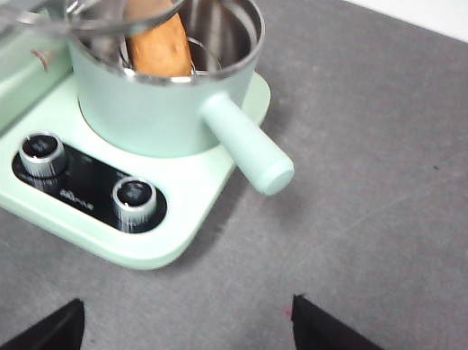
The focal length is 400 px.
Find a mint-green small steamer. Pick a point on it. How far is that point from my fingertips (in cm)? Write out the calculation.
Where the fingertips would meet: pixel (190, 311), depth ≈ 12.3 cm
Mint-green small steamer: pixel (149, 116), depth ≈ 31.1 cm
Forward = object depth − fingertip depth = 31.1 − 12.3 = 18.8 cm
Right of the fingertips ≈ -3.0 cm
Down from the fingertips ≈ -10.5 cm
Straight-line distance = √(forward² + right² + down²) = √(18.8² + (-3.0)² + (-10.5)²) = 21.7 cm
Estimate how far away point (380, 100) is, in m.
0.510
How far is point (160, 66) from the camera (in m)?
0.320
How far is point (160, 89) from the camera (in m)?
0.288
